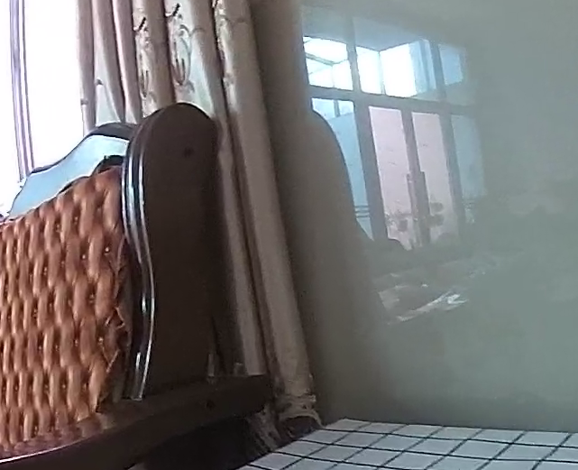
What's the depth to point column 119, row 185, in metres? 0.792 m.
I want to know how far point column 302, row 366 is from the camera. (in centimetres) 80.4 cm.
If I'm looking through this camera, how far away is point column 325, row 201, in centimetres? 79.7 cm.
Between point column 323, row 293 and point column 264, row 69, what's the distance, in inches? 11.7 in.
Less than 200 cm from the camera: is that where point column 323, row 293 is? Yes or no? Yes.
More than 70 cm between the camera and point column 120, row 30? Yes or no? Yes.
